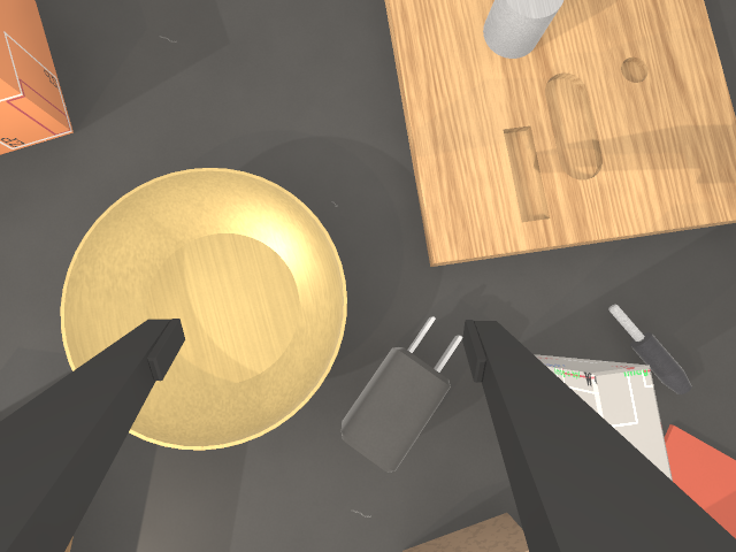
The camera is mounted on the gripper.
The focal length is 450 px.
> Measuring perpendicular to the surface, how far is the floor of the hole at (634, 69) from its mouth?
4 millimetres
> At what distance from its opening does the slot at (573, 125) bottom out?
4 millimetres
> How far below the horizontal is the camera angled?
82°
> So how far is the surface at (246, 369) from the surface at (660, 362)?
168 millimetres
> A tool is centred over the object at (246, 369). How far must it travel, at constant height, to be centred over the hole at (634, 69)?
207 millimetres
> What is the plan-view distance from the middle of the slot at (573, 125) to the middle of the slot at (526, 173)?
31 millimetres
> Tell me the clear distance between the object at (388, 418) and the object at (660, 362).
67 millimetres
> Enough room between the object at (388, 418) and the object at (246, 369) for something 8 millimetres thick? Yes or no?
Yes
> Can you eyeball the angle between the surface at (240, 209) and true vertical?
48°
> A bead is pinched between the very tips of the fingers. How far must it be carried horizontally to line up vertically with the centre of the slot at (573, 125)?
136 millimetres
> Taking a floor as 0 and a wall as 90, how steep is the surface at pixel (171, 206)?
49°
